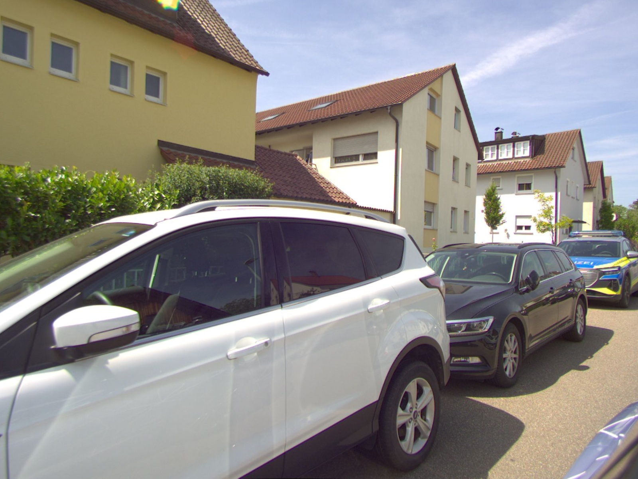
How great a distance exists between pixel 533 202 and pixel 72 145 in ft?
99.0

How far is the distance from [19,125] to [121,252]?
8433 millimetres

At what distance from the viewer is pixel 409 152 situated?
1708cm

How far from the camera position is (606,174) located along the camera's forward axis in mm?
46050

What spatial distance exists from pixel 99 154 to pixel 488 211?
2551 cm

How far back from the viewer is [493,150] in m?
32.8

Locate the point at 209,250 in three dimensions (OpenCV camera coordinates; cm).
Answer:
(-49, 5, 175)

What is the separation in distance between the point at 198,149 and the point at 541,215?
2318 cm

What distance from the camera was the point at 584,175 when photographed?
113ft

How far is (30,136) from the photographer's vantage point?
7.73 meters

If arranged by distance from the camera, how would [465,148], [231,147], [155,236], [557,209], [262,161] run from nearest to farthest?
1. [155,236]
2. [231,147]
3. [262,161]
4. [465,148]
5. [557,209]

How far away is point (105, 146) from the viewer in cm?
886

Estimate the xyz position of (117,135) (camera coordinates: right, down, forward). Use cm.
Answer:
(-478, -236, 905)

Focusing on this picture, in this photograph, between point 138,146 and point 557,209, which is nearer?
point 138,146

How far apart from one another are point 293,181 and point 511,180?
24000 mm

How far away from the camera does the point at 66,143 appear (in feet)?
27.0

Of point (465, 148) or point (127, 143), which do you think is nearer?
point (127, 143)

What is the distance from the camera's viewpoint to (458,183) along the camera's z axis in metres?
22.6

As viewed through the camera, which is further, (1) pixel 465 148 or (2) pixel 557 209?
(2) pixel 557 209

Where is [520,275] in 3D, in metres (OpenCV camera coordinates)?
(2.41, 0.41, 4.91)

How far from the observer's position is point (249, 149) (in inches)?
474

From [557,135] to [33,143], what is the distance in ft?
116

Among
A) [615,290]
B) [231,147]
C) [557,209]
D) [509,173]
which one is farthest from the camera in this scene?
[509,173]
